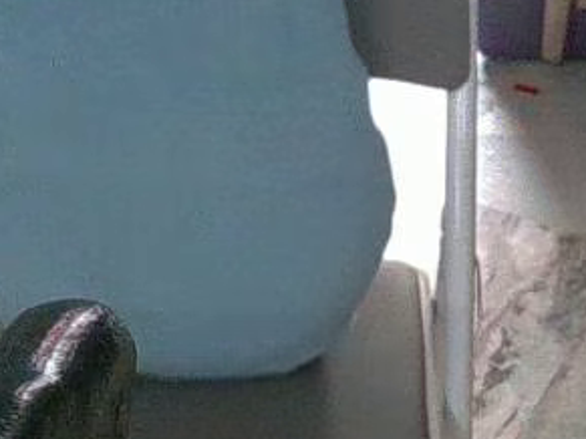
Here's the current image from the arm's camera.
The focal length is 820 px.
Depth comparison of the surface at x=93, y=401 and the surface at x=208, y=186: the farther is the surface at x=208, y=186.
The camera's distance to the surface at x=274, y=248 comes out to 48cm.
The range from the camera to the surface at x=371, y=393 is 52cm.
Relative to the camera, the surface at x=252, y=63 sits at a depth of 45cm.
